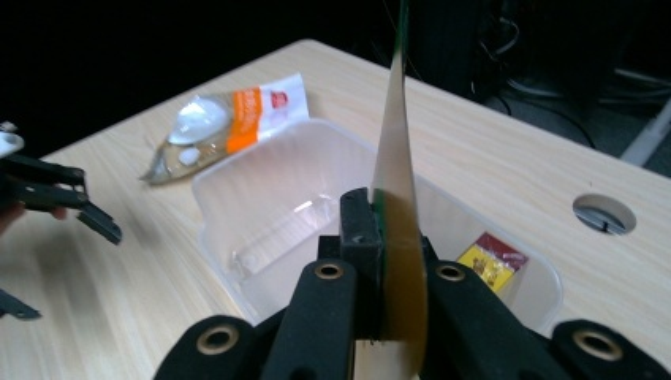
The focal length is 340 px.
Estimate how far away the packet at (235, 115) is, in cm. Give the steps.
Actual size ~ 20.8 cm
Edges: (156, 153), (303, 83)
Apparent size = sqrt((303 - 156)**2 + (153 - 83)**2) = 163 px
Distance from the camera = focal length * actual size / apparent size = 340 * 20.8 / 163 = 43.4 cm
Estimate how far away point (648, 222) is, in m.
0.30
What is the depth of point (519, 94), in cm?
153.6
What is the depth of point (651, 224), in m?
0.30
